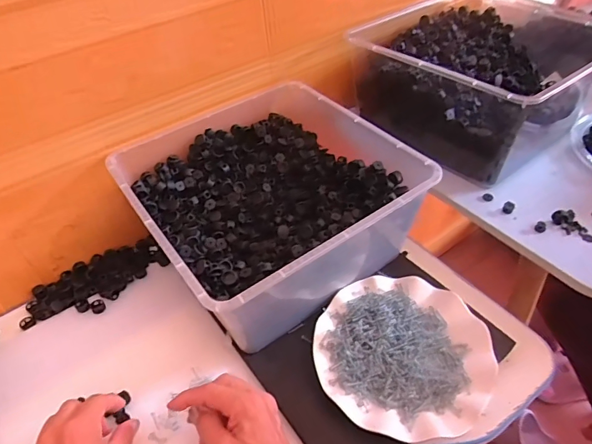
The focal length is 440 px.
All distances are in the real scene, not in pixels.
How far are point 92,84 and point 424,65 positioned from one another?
16.32 inches

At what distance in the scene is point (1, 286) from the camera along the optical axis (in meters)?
0.572

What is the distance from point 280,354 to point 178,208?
22.4cm

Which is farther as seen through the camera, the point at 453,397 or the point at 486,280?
the point at 486,280

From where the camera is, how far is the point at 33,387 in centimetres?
49.9

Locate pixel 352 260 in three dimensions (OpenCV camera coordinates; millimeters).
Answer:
(71, 49, 553)

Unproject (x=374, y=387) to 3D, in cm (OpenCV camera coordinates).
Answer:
(8.0, 16.9, 44.8)

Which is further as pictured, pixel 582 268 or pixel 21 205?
pixel 21 205

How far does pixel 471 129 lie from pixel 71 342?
1.880 ft

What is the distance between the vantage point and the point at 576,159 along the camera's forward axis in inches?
25.14

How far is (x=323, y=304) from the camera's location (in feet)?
1.709

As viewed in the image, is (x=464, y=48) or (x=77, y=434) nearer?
(x=77, y=434)

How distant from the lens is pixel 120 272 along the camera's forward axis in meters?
0.608

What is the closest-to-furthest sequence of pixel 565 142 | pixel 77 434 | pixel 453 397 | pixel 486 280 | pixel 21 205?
1. pixel 77 434
2. pixel 453 397
3. pixel 21 205
4. pixel 565 142
5. pixel 486 280

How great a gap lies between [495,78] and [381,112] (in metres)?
0.223

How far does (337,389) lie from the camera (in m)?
0.444

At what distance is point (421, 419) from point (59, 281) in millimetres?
496

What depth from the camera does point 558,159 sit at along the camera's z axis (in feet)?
2.106

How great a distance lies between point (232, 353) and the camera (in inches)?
20.06

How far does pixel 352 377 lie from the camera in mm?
450

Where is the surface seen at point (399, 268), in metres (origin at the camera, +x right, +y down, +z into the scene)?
(0.136, 0.062, 0.577)

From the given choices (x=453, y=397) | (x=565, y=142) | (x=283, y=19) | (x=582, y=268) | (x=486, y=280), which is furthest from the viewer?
(x=486, y=280)

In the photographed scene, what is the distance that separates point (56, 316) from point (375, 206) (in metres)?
0.432
